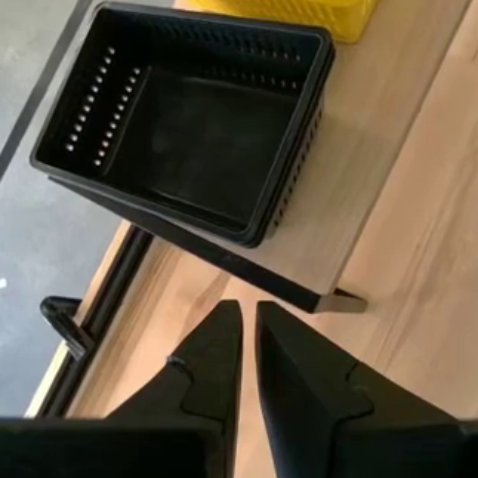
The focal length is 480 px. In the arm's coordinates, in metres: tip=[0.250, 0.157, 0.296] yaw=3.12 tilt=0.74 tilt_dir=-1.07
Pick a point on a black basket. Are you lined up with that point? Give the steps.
Black basket: at (185, 119)
Going straight down, the gripper lands at: (387, 362)
Gap right in the image ≈ -0.107 m
Gap up in the image ≈ 0.165 m
Image right, in the arm's axes = (cos(yaw), sin(yaw)) = (cos(3.12), sin(3.12)) = (-1.000, 0.022)
Image up, in the arm's axes = (-sin(yaw), cos(yaw)) = (-0.022, -1.000)
Move = gap right × image right + gap up × image up = -0.107 × (-1.000, 0.022) + 0.165 × (-0.022, -1.000) = (0.103, -0.167) m
Target = tip + move = (0.250, 0.157) + (0.103, -0.167) = (0.353, -0.010) m
Distance to move = √(0.103² + (-0.167)²) = 0.196 m
Lined up (within 0.02 m)? 0.196 ≥ 0.02, so no
